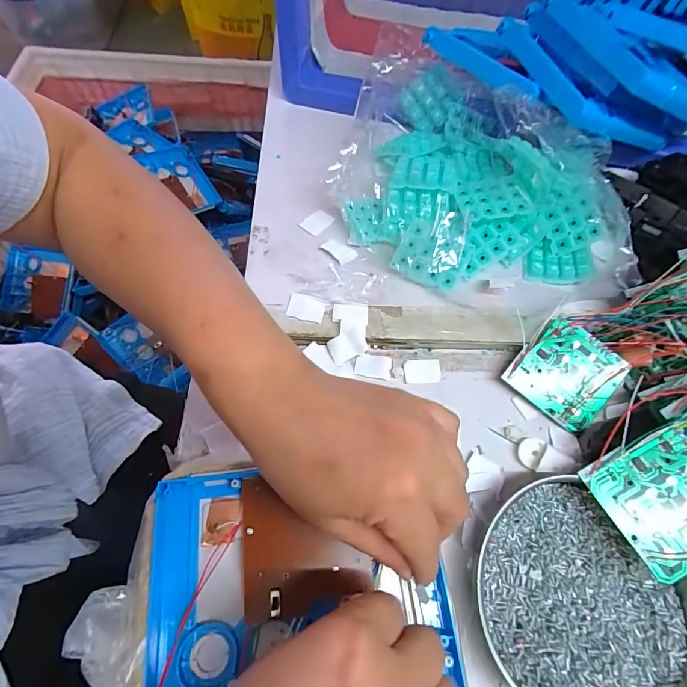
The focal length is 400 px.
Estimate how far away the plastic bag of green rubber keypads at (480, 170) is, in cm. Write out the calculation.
Edge pixels: (329, 197), (619, 197)
Actual size ≈ 26.6 cm
Apparent size = 619 - 329 = 290 px
Distance from the camera = focal length * actual size / apparent size = 400 * 26.6 / 290 = 36.7 cm
